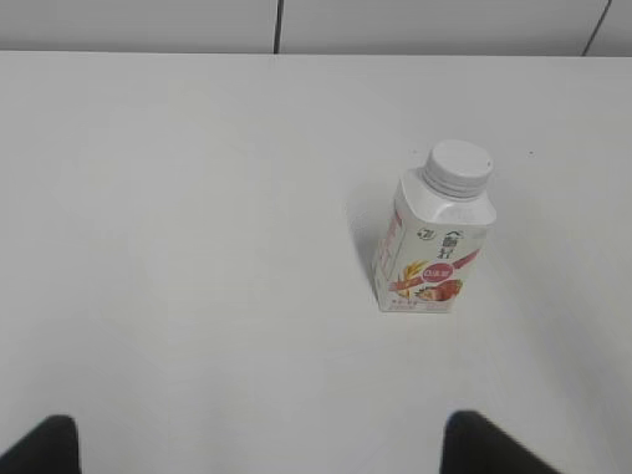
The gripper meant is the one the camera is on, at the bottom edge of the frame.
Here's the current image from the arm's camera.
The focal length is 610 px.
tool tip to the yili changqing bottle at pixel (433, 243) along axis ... 28.6 cm
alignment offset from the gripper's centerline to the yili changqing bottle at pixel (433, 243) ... right 11.8 cm, down 4.7 cm
